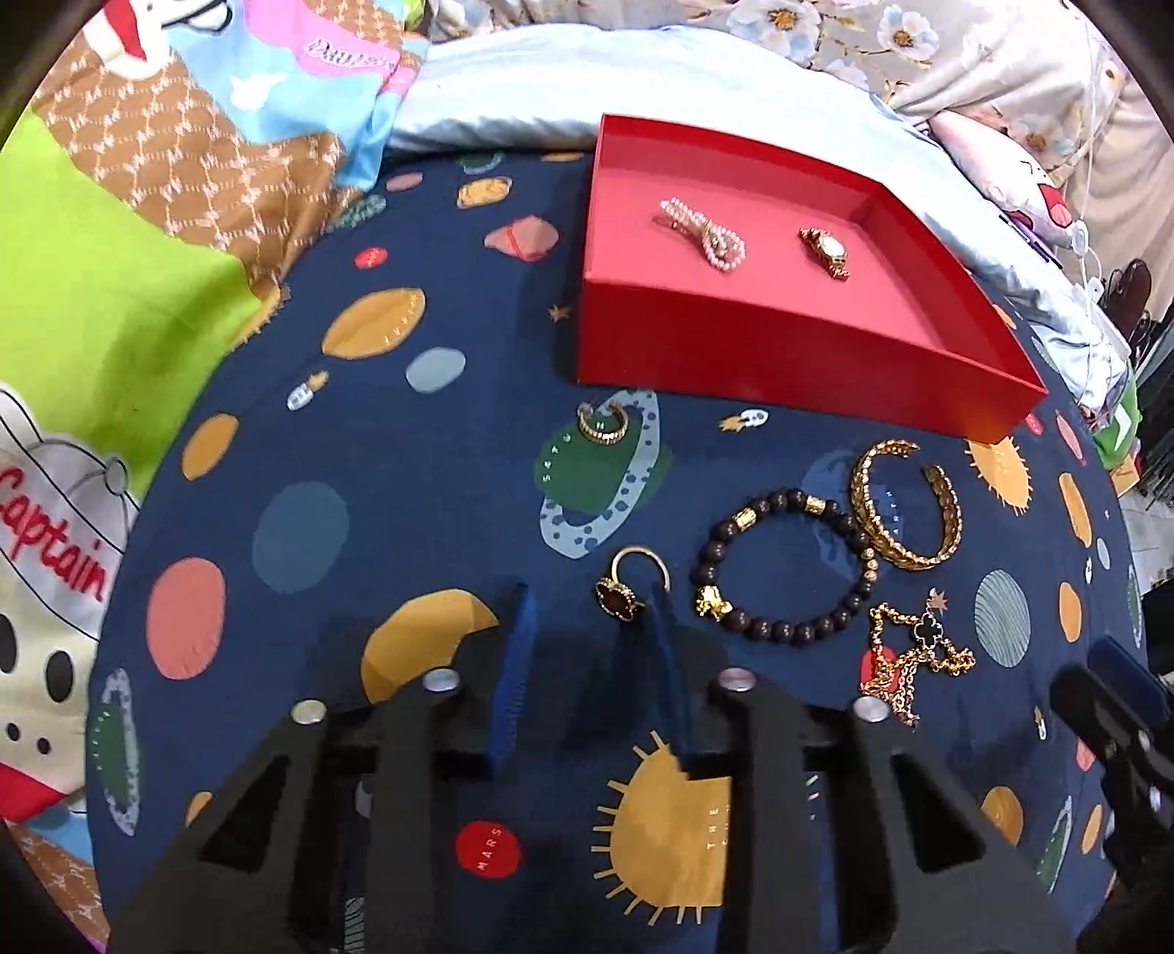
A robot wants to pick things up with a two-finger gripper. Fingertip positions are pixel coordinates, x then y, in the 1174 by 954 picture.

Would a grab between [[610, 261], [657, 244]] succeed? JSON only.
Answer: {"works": false, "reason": "misses"}

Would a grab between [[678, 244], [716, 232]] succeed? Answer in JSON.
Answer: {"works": true}

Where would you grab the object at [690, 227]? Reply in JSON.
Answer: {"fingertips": [[666, 251], [724, 227]]}

